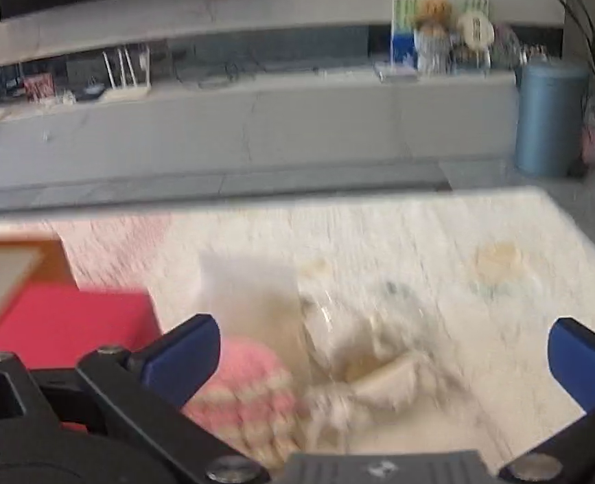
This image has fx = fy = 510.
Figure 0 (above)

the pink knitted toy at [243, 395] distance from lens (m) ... 0.33
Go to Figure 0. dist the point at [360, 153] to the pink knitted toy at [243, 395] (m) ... 1.57
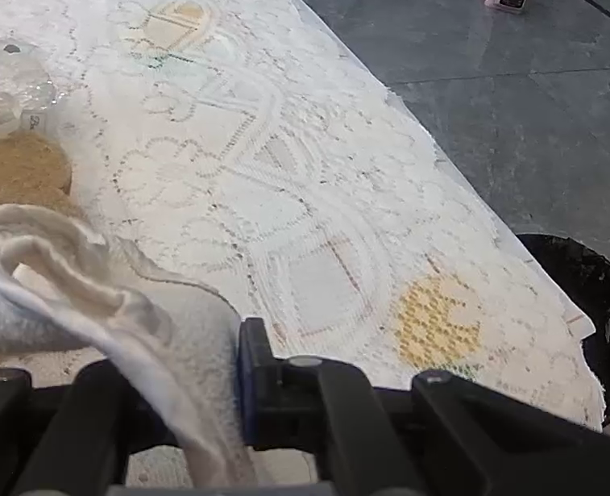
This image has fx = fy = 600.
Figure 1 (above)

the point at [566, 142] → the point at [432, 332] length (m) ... 1.10
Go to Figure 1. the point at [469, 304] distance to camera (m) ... 0.30
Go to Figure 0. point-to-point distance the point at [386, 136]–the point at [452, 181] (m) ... 0.30
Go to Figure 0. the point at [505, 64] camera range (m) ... 1.77
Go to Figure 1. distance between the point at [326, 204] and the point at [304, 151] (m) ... 0.05
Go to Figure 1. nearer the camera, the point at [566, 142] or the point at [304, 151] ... point at [304, 151]
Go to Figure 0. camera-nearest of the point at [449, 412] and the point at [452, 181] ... point at [449, 412]
